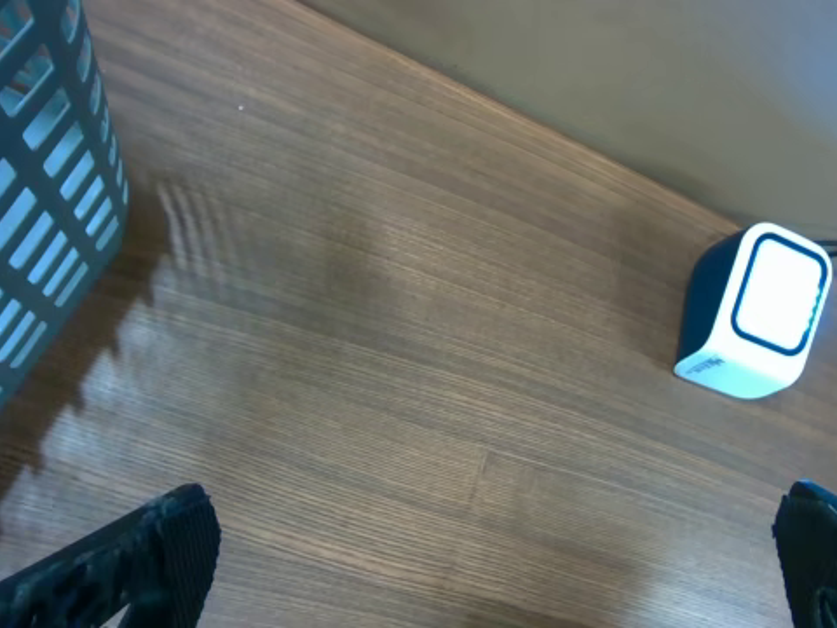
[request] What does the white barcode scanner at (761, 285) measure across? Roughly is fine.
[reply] 10 centimeters.
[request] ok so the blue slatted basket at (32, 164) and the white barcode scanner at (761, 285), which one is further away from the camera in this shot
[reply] The white barcode scanner.
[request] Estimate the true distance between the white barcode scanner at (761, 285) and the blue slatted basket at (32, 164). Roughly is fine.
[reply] 44 centimeters.
